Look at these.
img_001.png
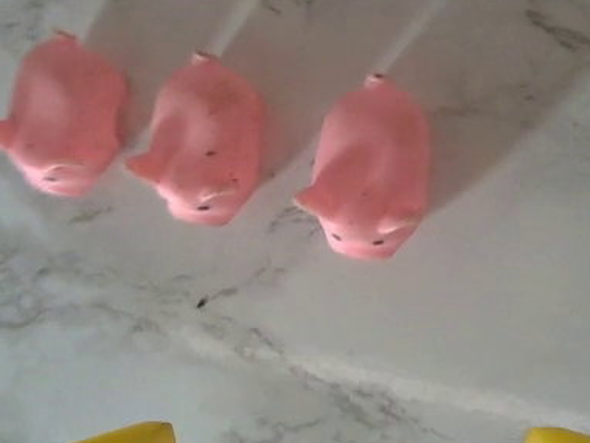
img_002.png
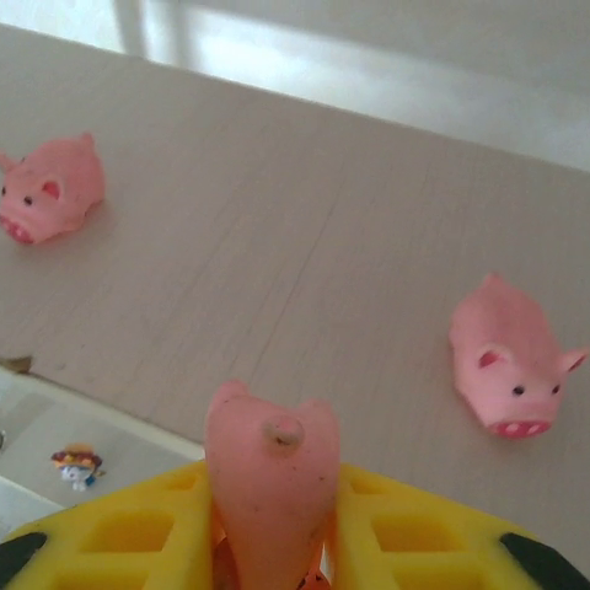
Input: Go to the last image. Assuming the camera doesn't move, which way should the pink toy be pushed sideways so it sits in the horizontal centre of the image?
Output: left
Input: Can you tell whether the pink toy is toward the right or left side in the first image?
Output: left
